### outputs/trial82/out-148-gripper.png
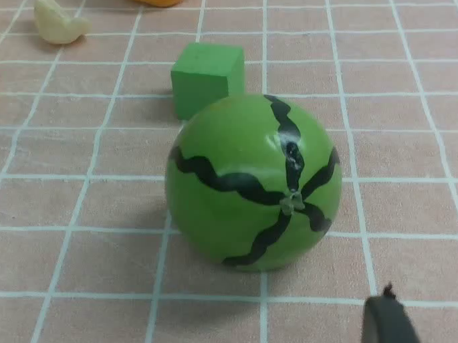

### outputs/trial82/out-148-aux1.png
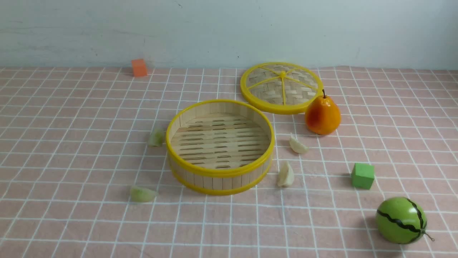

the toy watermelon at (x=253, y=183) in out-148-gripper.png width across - 7.4 centimetres.
